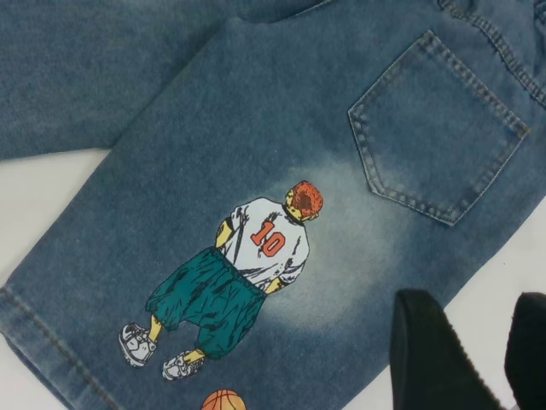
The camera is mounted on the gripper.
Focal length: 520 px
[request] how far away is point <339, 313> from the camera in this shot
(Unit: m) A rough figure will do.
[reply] Approximately 0.36 metres.
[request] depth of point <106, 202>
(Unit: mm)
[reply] Approximately 335 millimetres.
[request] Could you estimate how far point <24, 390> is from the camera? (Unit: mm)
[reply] Approximately 305 millimetres.
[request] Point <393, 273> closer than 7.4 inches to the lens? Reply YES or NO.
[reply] NO.
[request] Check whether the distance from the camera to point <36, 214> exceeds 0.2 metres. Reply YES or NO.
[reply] YES.
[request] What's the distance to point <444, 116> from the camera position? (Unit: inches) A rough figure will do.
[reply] Approximately 17 inches.
